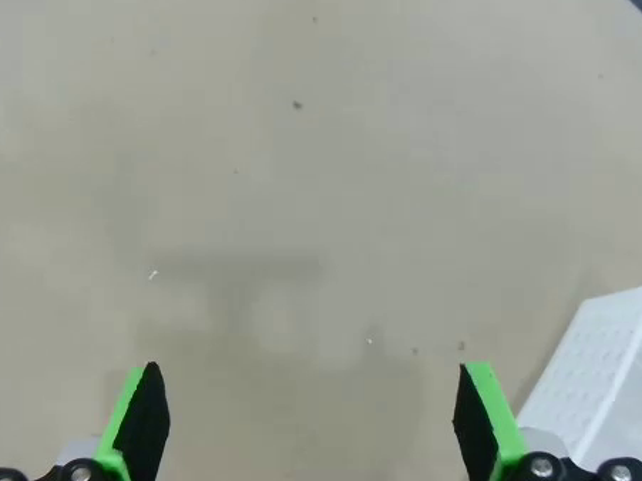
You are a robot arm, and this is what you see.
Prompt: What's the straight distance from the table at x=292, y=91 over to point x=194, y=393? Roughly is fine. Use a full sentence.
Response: Between the table at x=292, y=91 and point x=194, y=393, the distance is 16 cm.

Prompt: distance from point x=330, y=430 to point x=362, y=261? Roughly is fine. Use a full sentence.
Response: Measured point to point, point x=330, y=430 and point x=362, y=261 are 9 cm apart.

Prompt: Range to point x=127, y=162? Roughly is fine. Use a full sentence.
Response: From the lens, point x=127, y=162 is about 24 cm away.

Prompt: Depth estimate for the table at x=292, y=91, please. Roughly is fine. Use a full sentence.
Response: Along the camera's viewing axis, the table at x=292, y=91 is 26 cm out.

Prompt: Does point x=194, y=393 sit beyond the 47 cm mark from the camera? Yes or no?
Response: no

